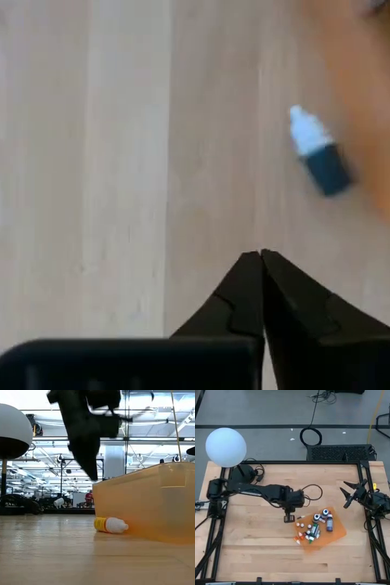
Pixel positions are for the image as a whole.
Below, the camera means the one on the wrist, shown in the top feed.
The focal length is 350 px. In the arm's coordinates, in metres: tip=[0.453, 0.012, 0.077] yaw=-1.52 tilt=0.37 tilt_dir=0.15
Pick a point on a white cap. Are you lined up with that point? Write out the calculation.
White cap: at (309, 132)
Where the gripper would land: (249, 237)
Gap right in the image ≈ 0.032 m
Gap up in the image ≈ 0.055 m
Image right, in the arm's axes = (cos(yaw), sin(yaw)) = (cos(-1.52), sin(-1.52)) = (0.051, -0.999)
Image up, in the arm's axes = (-sin(yaw), cos(yaw)) = (0.999, 0.051)
Move = gap right · image right + gap up · image up = 0.032 · (0.051, -0.999) + 0.055 · (0.999, 0.051) = (0.057, -0.029) m
Target = tip + move = (0.453, 0.012) + (0.057, -0.029) = (0.510, -0.017) m
Length of the move = √(0.057² + (-0.029)²) = 0.064 m
Lined up (within 0.02 m)? 0.064 ≥ 0.02, so no
